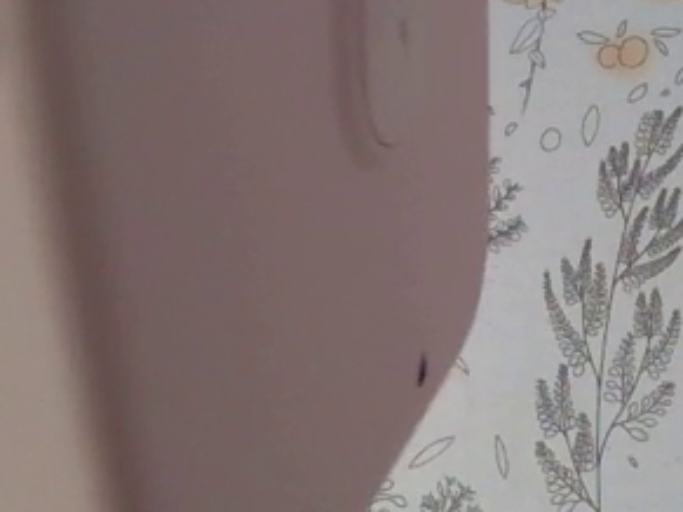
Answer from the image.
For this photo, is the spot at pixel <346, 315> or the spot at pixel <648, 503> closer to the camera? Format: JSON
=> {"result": "spot at pixel <346, 315>"}
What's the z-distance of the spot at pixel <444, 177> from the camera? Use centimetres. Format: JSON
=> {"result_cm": 8.9}
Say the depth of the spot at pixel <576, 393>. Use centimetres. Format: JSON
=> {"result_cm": 24.8}
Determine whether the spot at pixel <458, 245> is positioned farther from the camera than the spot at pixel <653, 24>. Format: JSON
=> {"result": false}
